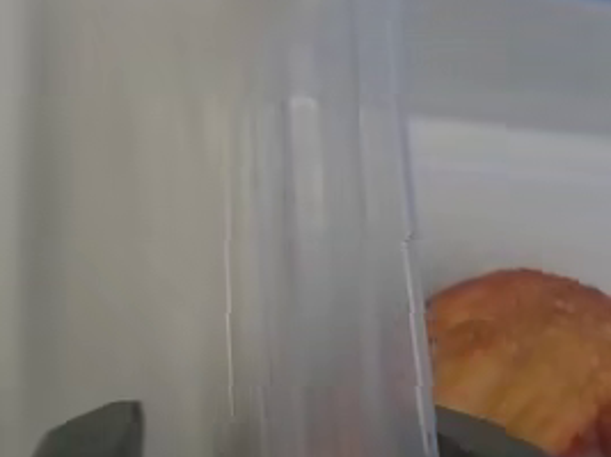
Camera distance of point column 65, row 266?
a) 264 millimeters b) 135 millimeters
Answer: b
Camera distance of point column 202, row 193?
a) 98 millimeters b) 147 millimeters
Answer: b
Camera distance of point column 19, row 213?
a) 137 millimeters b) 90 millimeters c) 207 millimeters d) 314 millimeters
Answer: a
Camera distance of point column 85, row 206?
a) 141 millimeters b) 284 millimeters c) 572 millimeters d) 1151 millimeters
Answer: a
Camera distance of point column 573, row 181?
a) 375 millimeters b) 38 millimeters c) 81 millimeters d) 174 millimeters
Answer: d
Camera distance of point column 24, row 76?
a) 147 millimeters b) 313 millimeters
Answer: a
